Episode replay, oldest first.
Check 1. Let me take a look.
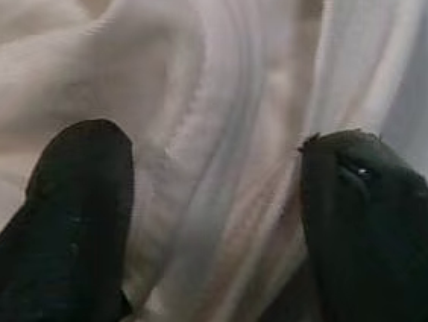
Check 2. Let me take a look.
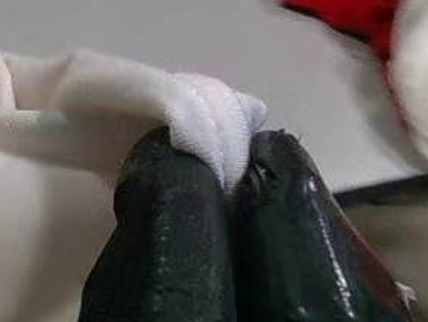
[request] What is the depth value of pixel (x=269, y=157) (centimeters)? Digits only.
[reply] 8.4
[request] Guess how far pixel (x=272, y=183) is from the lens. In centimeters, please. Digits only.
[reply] 7.8
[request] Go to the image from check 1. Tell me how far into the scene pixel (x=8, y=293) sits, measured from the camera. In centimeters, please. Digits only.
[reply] 6.4
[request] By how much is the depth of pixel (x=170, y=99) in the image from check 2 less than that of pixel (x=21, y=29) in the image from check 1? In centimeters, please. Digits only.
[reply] 3.8
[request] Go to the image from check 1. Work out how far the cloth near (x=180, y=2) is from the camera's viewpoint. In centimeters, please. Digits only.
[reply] 10.9
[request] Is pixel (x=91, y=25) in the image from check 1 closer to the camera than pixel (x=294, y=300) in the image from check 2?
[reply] no
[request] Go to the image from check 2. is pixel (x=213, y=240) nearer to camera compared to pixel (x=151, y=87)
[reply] yes
